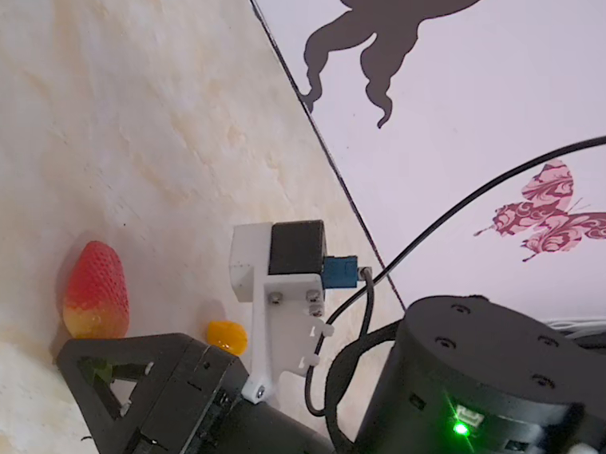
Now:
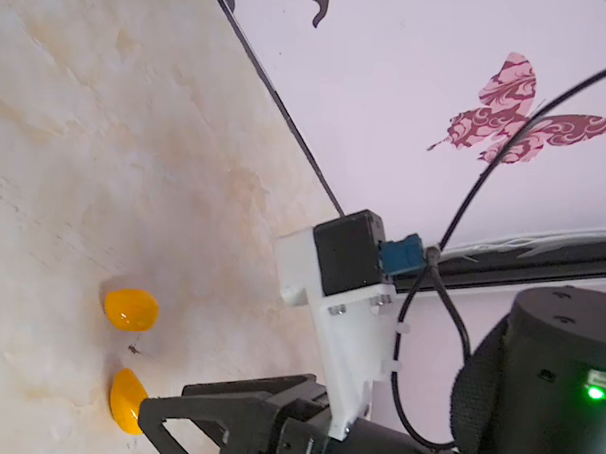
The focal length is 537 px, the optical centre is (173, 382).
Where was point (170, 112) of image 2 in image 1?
[261, 188]
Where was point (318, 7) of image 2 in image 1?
[382, 113]
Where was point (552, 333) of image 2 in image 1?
moved
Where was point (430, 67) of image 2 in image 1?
[478, 165]
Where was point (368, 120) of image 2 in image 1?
[421, 207]
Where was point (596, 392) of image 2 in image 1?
moved
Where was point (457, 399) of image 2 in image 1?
moved
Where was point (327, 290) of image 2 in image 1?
moved
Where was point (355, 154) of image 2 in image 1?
[408, 235]
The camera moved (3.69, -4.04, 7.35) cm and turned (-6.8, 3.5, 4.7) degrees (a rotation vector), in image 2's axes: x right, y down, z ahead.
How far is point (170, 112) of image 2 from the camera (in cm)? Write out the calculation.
In image 1: (261, 188)
Lens distortion: small, but non-square pixels can throw off triangulation
Depth ≈ 38.4 cm
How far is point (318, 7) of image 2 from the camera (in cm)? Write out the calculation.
In image 1: (382, 113)
Lens distortion: small, but non-square pixels can throw off triangulation
Depth ≈ 49.2 cm
